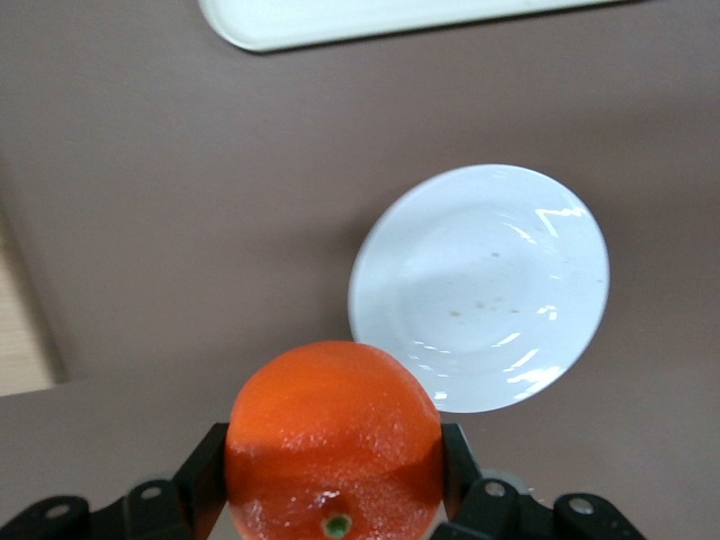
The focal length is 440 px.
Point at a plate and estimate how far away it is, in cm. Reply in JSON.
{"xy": [480, 276], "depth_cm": 39.6}
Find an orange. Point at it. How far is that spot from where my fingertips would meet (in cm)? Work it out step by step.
Where the fingertips would meet: pixel (336, 439), depth ≈ 16.4 cm
Orange: pixel (333, 449), depth ≈ 11.8 cm
Ahead = object depth − fingertip depth = 11.8 − 16.4 = -4.6 cm
Right of the fingertips ≈ 0.2 cm
Down from the fingertips ≈ -1.5 cm
Total distance = √(ahead² + right² + down²) = √((-4.6)² + 0.2² + (-1.5)²) = 4.8 cm
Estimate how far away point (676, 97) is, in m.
0.368
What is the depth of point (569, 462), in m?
0.478
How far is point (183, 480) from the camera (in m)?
0.119
